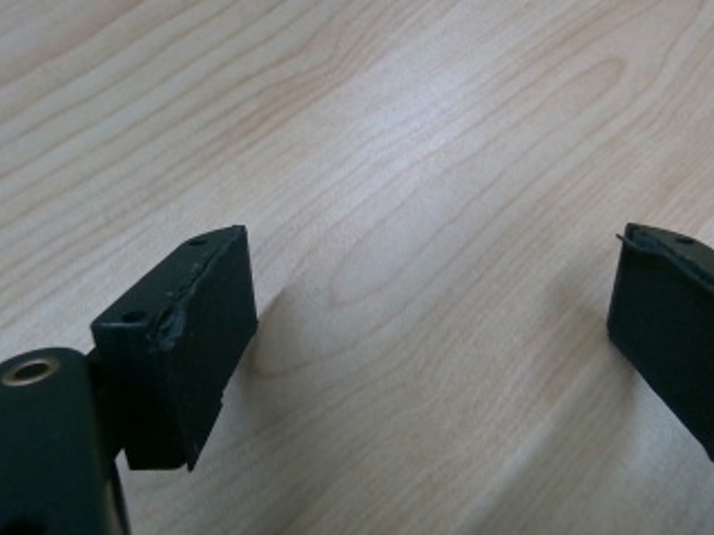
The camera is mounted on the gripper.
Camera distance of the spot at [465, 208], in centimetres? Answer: 11.3 cm
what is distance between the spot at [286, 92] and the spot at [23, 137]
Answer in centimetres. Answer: 6.9 cm
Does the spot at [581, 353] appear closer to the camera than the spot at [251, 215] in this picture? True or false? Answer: True
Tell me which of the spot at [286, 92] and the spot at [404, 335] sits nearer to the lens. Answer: The spot at [404, 335]
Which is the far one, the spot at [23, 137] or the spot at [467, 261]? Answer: The spot at [23, 137]
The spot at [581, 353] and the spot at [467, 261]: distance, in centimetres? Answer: 3.0 cm
